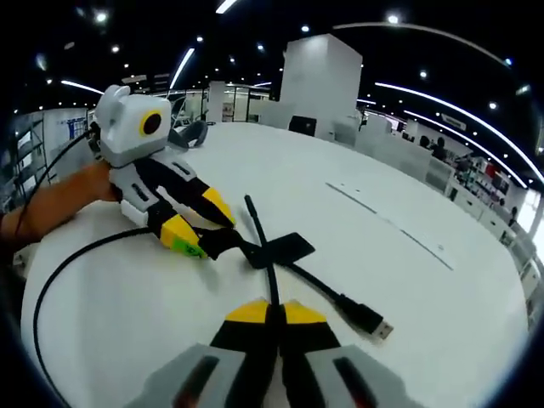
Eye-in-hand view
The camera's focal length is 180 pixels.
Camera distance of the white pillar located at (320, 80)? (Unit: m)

2.019 m

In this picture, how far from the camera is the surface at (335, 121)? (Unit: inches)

86.0 in

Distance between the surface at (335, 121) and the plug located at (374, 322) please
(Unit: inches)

104.8 in

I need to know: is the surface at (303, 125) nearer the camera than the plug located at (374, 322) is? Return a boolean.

false

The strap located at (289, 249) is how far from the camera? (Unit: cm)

17.1 cm

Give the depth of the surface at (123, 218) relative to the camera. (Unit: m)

0.178 m

